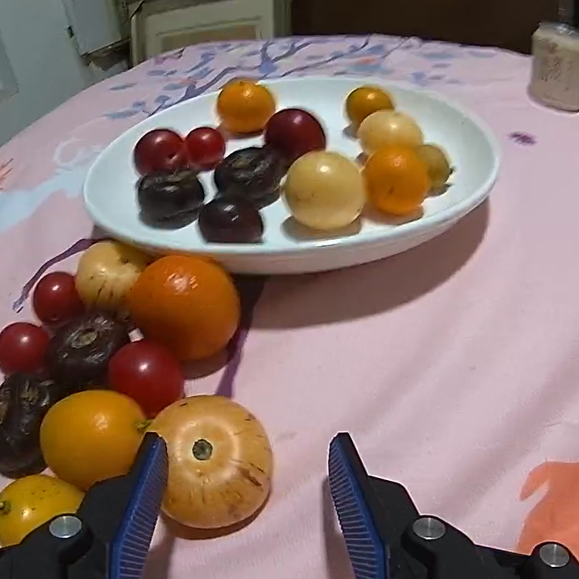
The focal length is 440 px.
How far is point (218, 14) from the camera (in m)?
1.18
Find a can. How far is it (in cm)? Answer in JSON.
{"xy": [560, 67], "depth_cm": 29.5}
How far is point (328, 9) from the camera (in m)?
1.07
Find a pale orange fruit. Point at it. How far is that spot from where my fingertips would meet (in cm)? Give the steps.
Where the fingertips would meet: pixel (253, 455), depth ≈ 12.9 cm
Pale orange fruit: pixel (215, 461), depth ≈ 12.4 cm
Forward = object depth - fingertip depth = 12.4 - 12.9 = -0.5 cm
Right of the fingertips ≈ -1.1 cm
Down from the fingertips ≈ 0.1 cm
Straight-line distance = √(forward² + right² + down²) = √((-0.5)² + (-1.1)² + 0.1²) = 1.2 cm
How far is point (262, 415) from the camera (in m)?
0.16
